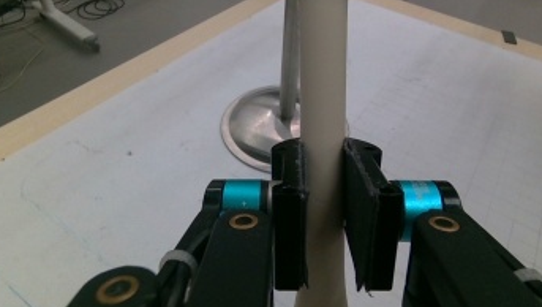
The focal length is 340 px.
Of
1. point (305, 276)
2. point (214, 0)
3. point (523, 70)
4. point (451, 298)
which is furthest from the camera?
point (214, 0)

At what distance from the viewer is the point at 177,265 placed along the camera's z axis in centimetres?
6.5

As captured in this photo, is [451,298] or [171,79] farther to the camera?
[171,79]

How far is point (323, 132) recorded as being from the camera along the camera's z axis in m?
0.090

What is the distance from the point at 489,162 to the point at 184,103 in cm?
36.6

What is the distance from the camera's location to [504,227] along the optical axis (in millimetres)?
320

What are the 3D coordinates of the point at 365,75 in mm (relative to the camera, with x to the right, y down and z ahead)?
(135, -112, 482)

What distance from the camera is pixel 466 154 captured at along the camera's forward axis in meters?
0.385

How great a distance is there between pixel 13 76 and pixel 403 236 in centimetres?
179.8

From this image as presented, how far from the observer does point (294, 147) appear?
0.092 meters

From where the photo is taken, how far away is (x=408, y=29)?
583mm

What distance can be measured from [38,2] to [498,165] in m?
2.162

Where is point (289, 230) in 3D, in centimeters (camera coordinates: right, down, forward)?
(0.4, 1.7, 7.7)

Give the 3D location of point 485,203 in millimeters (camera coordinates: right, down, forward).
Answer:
(220, 51, 338)

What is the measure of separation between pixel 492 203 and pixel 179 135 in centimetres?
34.0

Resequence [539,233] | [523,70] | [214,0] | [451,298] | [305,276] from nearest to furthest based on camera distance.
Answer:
[451,298] → [305,276] → [539,233] → [523,70] → [214,0]

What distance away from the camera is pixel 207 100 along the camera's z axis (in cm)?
43.1

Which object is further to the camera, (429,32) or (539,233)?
(429,32)

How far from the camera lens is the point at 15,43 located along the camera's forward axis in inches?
63.69

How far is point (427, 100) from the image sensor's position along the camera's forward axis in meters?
0.448

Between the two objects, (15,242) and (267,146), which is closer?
(15,242)

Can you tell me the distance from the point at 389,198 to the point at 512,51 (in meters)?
0.671

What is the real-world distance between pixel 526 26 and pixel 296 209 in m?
2.617
